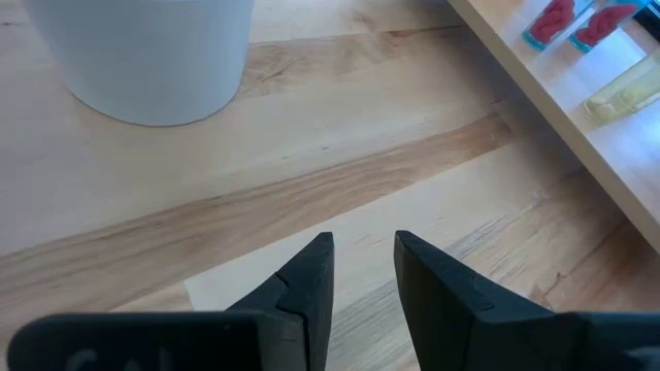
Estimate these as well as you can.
depth to the surface at (91, 271) (mm): 131
the surface at (500, 55) distance from the surface at (564, 244) (mm): 143
larger camera distance the surface at (590, 282) or the surface at (436, 23): surface at (436, 23)
3D distance between the surface at (609, 120) and the surface at (312, 129) (mm): 209
the surface at (590, 282)–the surface at (436, 23) distance (mm): 246
the surface at (500, 55) depth (mm): 245
